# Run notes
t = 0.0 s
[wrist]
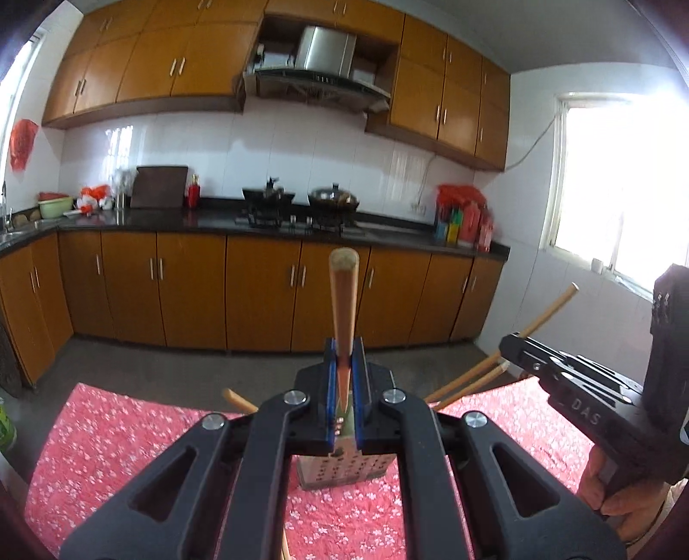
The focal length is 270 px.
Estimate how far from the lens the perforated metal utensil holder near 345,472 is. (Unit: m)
Relative to the camera, the perforated metal utensil holder near 345,472 sits at a depth of 0.27m.
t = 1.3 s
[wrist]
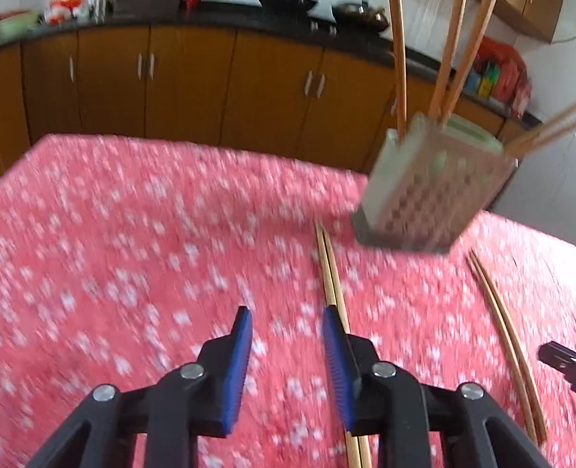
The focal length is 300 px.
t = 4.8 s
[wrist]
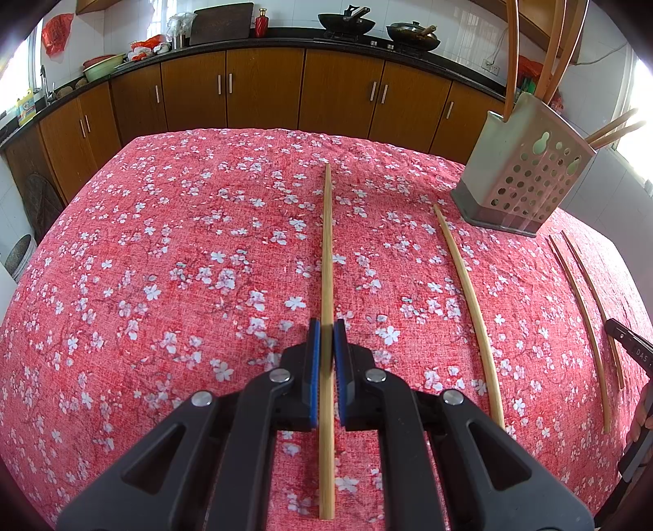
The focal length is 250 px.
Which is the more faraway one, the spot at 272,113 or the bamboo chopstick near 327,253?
Between the spot at 272,113 and the bamboo chopstick near 327,253, the more distant from the lens is the spot at 272,113.
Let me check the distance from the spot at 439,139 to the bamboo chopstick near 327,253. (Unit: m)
As the crow flies, the spot at 439,139 to the bamboo chopstick near 327,253 is 1.42m.
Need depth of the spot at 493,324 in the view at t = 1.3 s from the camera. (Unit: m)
The distance from the camera to the spot at 493,324 in the view at t = 1.3 s is 0.25m.
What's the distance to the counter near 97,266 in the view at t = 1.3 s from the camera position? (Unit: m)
From the lens, the counter near 97,266 in the view at t = 1.3 s is about 0.20m away.
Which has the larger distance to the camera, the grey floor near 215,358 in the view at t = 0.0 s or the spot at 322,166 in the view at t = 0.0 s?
Between the grey floor near 215,358 in the view at t = 0.0 s and the spot at 322,166 in the view at t = 0.0 s, the more distant from the lens is the spot at 322,166 in the view at t = 0.0 s.
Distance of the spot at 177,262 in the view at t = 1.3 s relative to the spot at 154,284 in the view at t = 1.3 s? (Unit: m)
Going straight from the spot at 154,284 in the view at t = 1.3 s to the spot at 177,262 in the view at t = 1.3 s covers 0.03m.
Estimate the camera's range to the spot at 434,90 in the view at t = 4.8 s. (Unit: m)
The range from the camera to the spot at 434,90 in the view at t = 4.8 s is 0.97m.
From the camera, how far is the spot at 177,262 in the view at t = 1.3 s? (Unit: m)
From the lens, the spot at 177,262 in the view at t = 1.3 s is about 0.22m away.
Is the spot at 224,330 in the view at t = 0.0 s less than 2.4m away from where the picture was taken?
yes
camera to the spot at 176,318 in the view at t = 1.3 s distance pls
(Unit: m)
The z-distance from the camera to the spot at 176,318 in the view at t = 1.3 s is 0.19m.
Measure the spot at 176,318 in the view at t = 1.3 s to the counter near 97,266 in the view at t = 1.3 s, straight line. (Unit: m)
As the crow flies, the spot at 176,318 in the view at t = 1.3 s to the counter near 97,266 in the view at t = 1.3 s is 0.08m.
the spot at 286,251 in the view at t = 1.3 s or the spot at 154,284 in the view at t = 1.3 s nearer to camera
From the camera's viewpoint, the closer of the spot at 286,251 in the view at t = 1.3 s and the spot at 154,284 in the view at t = 1.3 s is the spot at 154,284 in the view at t = 1.3 s.
